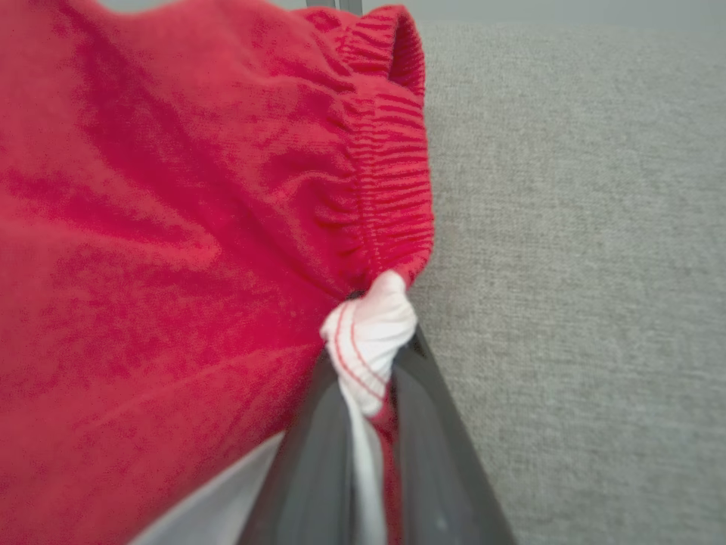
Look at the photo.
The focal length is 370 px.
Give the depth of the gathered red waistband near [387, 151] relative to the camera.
0.108 metres
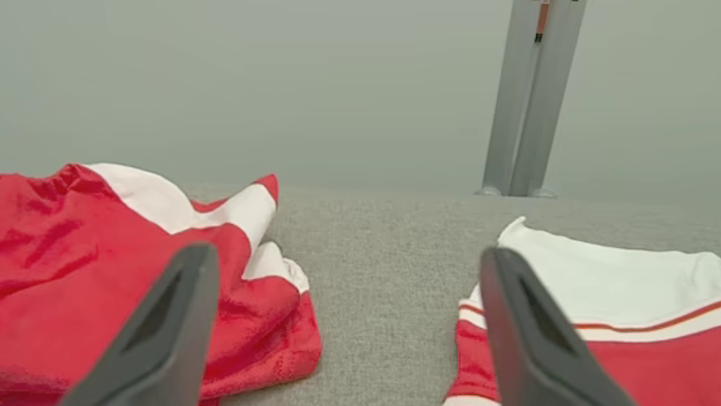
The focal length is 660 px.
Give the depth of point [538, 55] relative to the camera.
0.755 metres
